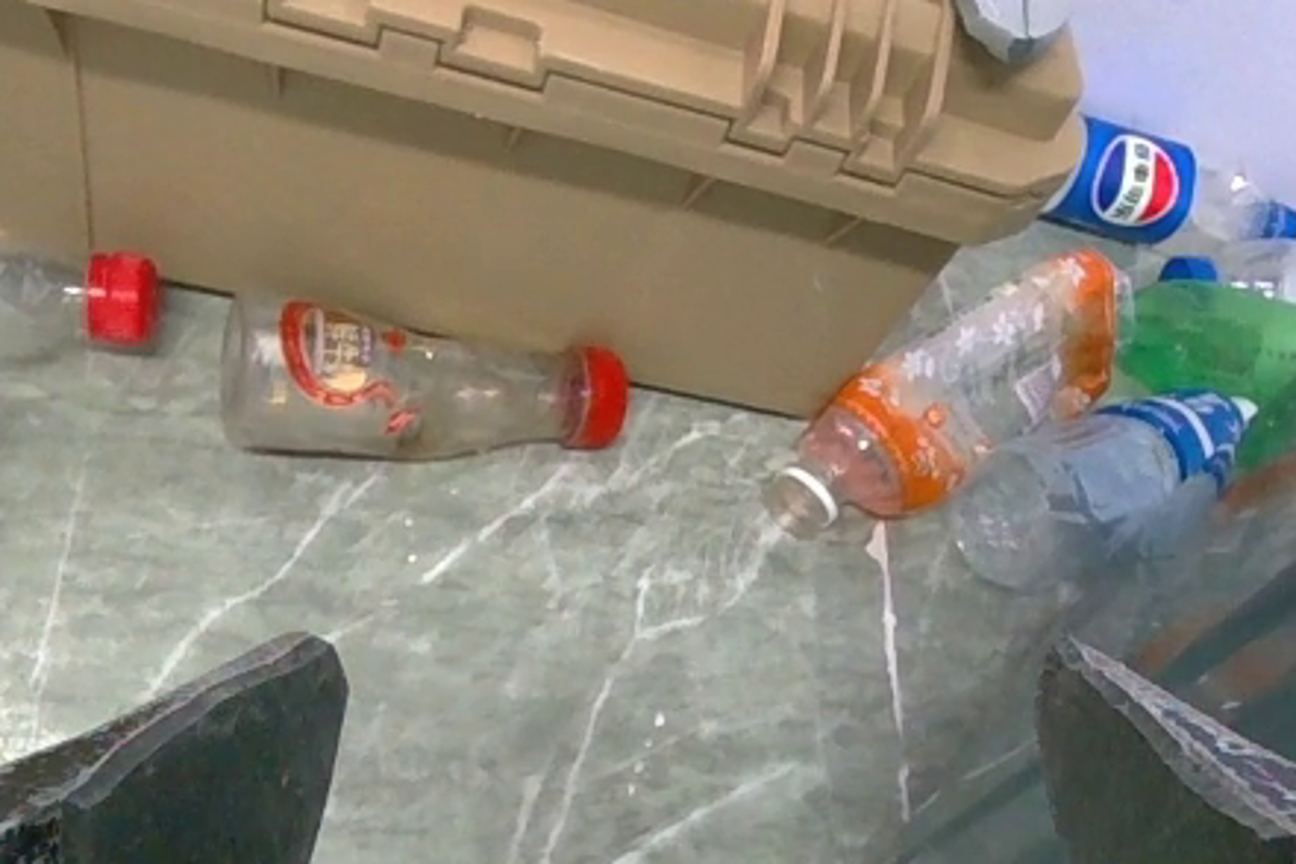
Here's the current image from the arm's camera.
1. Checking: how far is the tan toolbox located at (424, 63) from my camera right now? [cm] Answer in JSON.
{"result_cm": 37.1}
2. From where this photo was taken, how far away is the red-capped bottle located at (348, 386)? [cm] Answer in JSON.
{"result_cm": 44.4}
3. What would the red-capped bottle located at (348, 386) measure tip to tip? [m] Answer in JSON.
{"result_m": 0.152}
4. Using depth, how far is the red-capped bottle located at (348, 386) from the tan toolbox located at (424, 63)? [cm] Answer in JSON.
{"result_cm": 12.2}
